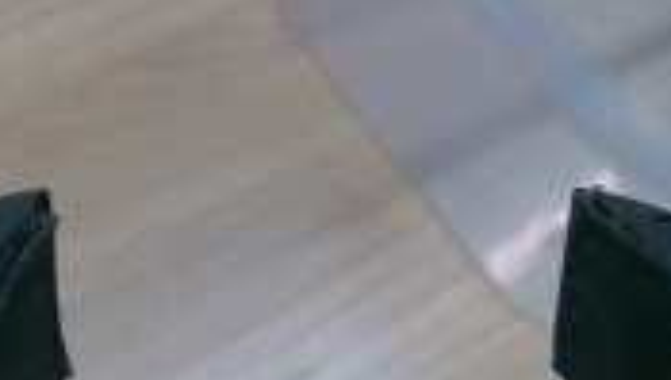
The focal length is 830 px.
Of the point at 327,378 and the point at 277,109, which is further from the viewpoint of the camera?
the point at 277,109

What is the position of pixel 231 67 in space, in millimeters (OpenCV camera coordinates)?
(-37, -43, 287)

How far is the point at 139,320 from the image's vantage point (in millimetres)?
239

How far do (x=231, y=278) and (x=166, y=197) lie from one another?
0.114 feet

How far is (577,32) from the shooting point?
12.17 inches

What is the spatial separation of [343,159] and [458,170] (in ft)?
0.120

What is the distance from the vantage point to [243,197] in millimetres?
262

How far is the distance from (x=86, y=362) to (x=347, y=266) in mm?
82

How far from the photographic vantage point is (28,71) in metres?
0.278

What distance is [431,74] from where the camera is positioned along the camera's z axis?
0.900 feet

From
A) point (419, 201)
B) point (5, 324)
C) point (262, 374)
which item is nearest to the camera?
point (5, 324)

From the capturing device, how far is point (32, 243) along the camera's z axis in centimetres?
8.7

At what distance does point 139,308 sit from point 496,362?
104 millimetres

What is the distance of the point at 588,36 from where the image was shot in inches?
12.16

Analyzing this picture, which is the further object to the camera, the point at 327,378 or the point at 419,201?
the point at 419,201

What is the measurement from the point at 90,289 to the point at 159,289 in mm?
21

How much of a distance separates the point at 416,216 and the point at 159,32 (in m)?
0.112

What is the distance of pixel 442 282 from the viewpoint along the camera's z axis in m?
0.255

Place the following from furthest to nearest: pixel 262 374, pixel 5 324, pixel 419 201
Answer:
pixel 419 201, pixel 262 374, pixel 5 324

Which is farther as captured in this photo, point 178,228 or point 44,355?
point 178,228

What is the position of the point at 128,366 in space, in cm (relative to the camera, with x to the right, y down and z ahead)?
(-5.9, 5.1, 23.1)

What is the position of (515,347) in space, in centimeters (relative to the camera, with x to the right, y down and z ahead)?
(5.0, 4.5, 24.7)

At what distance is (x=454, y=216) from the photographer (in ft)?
0.873
